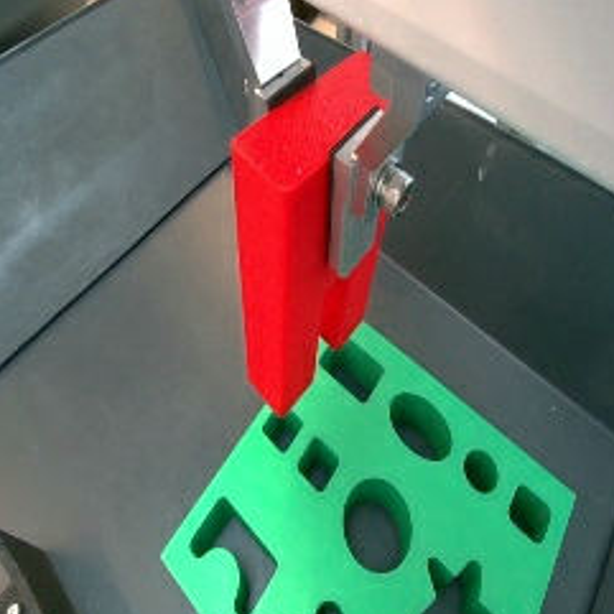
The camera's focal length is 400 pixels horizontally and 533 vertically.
The actual distance between point (128, 113) and point (171, 360) is close to 25.3 centimetres.
From the camera's viewpoint, the closer of point (350, 347) and point (128, 113) is point (350, 347).
Going straight from point (34, 296) to point (169, 352) covers 17.0 centimetres.
Measured from the camera, point (442, 39) is 7.0 centimetres away.
Point (335, 141) is at a depth of 11.7 centimetres.
The distance from the camera to point (169, 352) is 43.3 centimetres.
